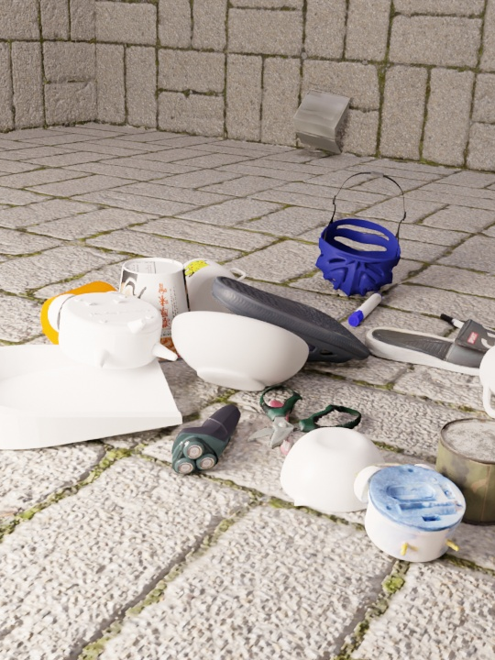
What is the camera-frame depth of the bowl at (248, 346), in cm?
106.2
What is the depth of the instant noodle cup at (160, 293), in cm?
119.9
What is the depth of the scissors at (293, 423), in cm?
96.1
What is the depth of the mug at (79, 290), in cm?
122.7
